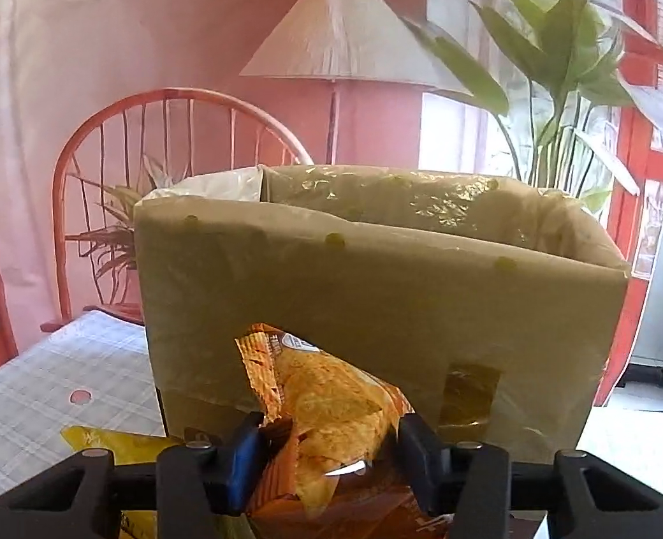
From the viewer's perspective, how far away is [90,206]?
603 mm

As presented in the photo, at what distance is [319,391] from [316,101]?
486mm

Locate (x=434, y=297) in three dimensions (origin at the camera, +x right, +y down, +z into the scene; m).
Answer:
(0.052, 0.014, 0.237)

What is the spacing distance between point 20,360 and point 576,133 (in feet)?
2.497

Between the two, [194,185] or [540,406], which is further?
[194,185]

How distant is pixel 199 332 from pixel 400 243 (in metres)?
0.143

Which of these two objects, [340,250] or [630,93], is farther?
[630,93]

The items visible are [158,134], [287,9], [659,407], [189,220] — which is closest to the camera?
[189,220]

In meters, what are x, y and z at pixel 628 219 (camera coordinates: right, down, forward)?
(0.421, -0.079, 0.580)

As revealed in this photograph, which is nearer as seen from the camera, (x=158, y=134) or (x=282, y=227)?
(x=282, y=227)

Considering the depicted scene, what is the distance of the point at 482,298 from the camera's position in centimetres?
22.9

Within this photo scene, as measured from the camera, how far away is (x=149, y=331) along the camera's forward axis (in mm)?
314

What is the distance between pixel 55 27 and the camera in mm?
514

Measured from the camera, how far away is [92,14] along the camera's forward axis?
51.0cm

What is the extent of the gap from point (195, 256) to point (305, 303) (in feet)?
0.241

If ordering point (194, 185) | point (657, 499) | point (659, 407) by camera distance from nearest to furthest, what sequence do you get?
point (657, 499), point (194, 185), point (659, 407)

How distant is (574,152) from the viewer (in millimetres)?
549

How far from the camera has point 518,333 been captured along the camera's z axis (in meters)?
0.230

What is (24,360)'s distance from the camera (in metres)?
0.497

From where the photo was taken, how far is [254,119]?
562 mm

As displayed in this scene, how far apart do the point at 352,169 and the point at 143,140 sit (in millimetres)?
303

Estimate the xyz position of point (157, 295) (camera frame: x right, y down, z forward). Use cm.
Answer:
(-11.4, 1.6, 30.0)

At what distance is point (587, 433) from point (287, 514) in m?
0.407
